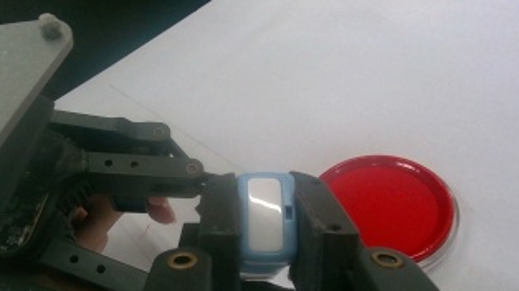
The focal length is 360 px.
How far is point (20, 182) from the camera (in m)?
0.133
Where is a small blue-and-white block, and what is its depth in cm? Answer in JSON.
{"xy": [261, 222], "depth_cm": 9.0}
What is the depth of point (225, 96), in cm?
34.2
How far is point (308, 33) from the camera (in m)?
0.372
